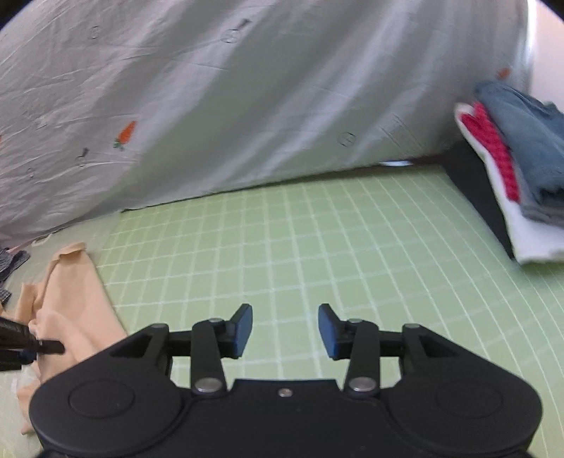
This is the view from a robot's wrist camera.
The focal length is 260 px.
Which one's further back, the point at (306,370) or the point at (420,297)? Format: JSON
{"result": "point at (420,297)"}
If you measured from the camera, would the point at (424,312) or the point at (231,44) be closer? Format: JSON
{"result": "point at (424,312)"}
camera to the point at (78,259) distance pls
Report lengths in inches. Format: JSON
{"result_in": 15.6}
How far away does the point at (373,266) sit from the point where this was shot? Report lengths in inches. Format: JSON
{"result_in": 13.0}
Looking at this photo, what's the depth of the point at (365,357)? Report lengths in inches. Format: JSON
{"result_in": 2.7}
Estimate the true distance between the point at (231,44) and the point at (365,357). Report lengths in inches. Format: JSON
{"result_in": 18.1}
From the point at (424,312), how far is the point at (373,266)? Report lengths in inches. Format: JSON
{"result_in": 3.7}
